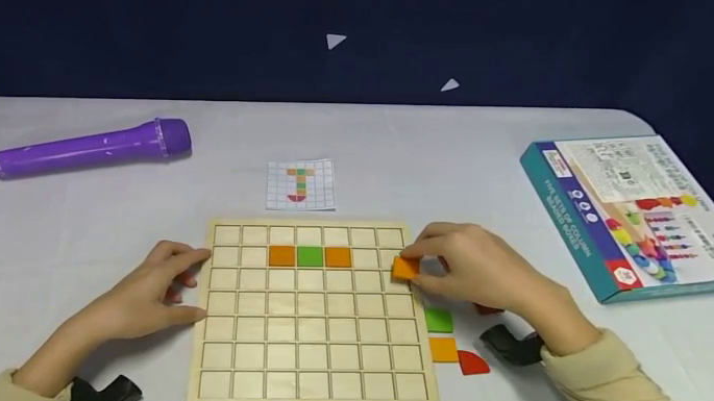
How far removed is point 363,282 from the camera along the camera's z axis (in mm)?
499

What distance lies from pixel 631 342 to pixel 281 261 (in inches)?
14.01

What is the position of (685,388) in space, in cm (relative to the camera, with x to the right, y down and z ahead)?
(30.3, 19.7, 48.8)

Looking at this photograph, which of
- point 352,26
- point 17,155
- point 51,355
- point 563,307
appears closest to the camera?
point 51,355

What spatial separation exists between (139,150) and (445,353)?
0.404 metres

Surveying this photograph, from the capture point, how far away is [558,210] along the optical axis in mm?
589

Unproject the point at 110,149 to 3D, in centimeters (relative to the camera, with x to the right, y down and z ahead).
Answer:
(-27.6, -6.4, 52.6)

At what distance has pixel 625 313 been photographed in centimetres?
52.9

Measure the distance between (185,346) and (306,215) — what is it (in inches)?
8.13

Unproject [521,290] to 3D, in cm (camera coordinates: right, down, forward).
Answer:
(12.8, 8.1, 40.5)

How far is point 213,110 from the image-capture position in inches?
24.88

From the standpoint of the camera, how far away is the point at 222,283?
470 mm

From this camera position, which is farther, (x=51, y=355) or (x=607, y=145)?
(x=607, y=145)

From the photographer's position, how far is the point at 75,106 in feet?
1.972

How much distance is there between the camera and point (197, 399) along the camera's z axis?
1.283 ft

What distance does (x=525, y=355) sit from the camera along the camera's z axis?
1.411 feet

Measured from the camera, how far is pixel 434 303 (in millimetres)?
497

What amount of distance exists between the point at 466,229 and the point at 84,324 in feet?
1.085

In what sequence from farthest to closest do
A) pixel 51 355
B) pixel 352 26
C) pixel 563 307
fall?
1. pixel 352 26
2. pixel 563 307
3. pixel 51 355

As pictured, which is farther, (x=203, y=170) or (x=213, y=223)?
(x=203, y=170)

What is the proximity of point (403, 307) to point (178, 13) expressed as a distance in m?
0.427

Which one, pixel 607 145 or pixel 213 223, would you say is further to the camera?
pixel 607 145

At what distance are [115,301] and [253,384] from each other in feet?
0.468
